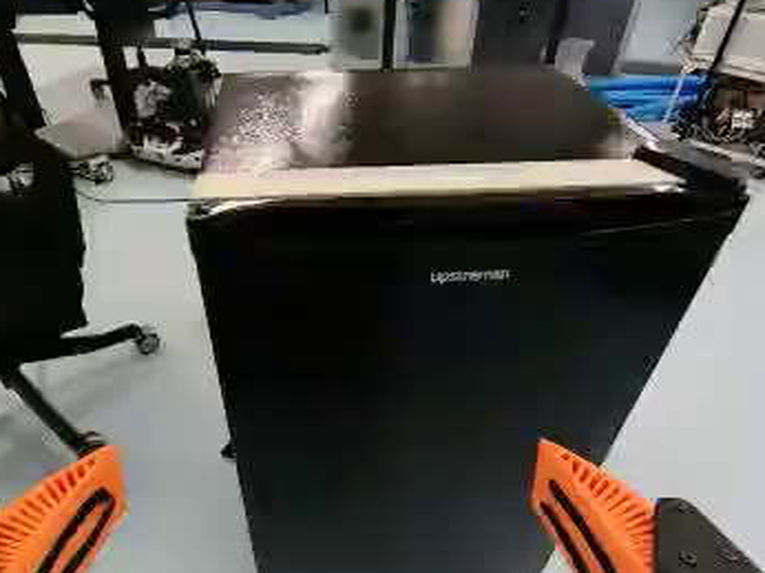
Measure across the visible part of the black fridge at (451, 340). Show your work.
Actual size: about 45.2 cm
Edges: (212, 355), (677, 326)
Size in the image = sqrt((677 - 212)^2 + (355 - 326)^2) = 466 px
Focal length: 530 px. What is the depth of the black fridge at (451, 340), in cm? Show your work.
Depth = focal length * actual size / size in the image = 530 * 45.2 / 466 = 51.4 cm
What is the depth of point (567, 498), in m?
0.16
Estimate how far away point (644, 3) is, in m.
2.73
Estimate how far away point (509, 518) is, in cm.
72.0
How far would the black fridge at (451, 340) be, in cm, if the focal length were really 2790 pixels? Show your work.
Depth = focal length * actual size / size in the image = 2790 * 45.2 / 466 = 270.6 cm
